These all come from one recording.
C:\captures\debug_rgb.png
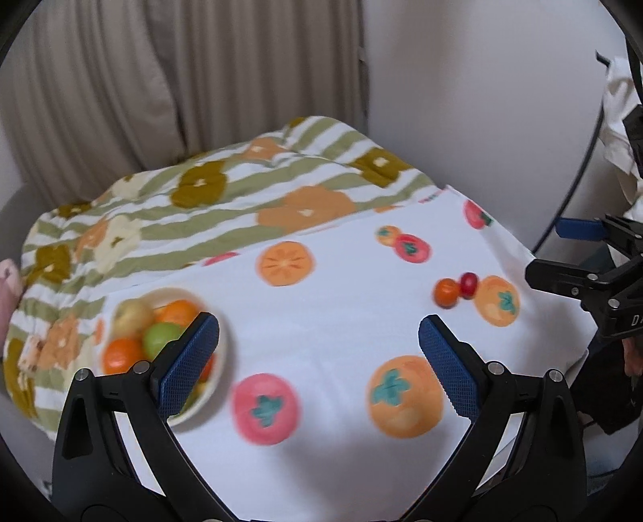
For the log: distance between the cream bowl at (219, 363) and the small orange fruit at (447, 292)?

approximately 28 cm

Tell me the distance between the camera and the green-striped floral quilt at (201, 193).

approximately 81 cm

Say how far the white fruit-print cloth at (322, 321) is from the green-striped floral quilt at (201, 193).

approximately 73 cm

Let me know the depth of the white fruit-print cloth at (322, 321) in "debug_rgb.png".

approximately 29 cm

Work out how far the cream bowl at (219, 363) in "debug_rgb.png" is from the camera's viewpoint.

approximately 22 cm

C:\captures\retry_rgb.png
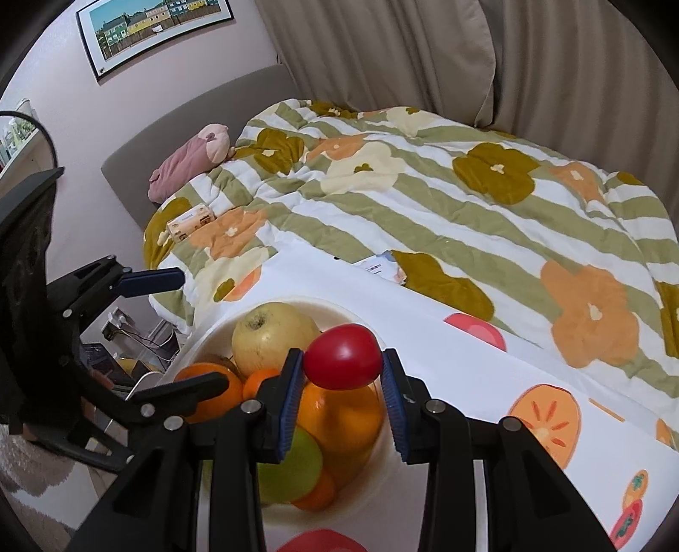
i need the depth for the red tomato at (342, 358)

approximately 11 cm

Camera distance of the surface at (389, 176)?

approximately 66 cm

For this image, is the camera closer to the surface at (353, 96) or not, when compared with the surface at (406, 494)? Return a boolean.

false

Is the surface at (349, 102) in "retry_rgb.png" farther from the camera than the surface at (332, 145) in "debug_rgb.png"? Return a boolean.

true

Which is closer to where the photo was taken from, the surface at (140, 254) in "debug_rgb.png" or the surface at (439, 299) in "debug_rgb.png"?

the surface at (439, 299) in "debug_rgb.png"

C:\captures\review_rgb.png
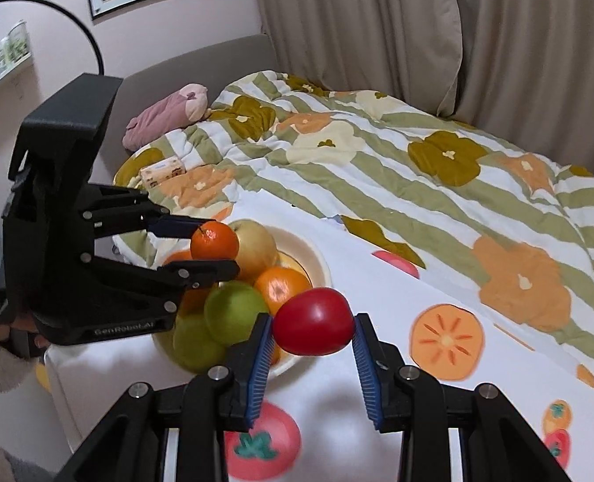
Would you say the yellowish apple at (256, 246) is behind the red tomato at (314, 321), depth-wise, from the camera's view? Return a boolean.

true

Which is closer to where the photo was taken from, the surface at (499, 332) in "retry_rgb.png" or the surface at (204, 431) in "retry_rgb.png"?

the surface at (204, 431) in "retry_rgb.png"

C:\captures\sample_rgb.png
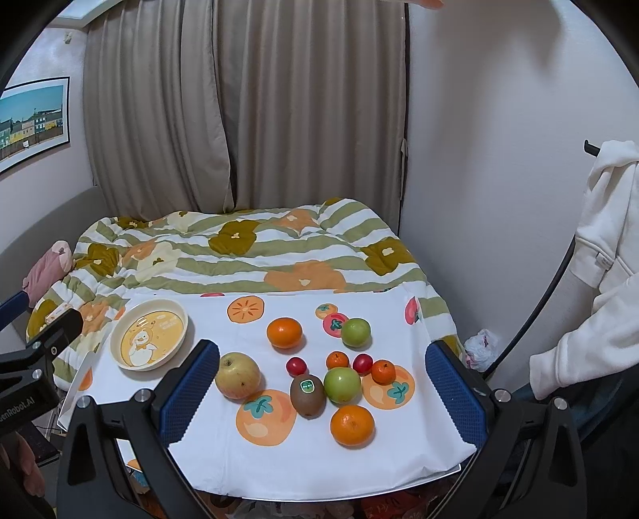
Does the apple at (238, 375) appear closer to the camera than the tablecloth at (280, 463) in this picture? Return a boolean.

false

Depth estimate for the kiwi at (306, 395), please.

approximately 31 cm

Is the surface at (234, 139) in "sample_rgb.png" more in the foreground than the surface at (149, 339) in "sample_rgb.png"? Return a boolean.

false

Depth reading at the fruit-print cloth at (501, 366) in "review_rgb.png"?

approximately 19 cm

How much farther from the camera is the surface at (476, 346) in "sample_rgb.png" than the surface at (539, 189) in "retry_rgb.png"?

23 cm

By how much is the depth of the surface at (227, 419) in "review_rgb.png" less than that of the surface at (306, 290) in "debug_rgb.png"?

26 cm

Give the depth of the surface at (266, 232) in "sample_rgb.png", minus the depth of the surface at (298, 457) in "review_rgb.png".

87 cm

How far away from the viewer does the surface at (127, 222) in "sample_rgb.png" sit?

approximately 122 cm

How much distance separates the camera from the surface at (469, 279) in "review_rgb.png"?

approximately 45 cm

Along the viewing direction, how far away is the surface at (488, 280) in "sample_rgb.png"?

approximately 75 cm

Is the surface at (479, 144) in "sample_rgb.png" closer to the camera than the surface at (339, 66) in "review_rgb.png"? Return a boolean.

true

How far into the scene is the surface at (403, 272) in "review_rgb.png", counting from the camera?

approximately 29 cm

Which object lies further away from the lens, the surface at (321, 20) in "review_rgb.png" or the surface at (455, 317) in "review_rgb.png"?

the surface at (321, 20) in "review_rgb.png"

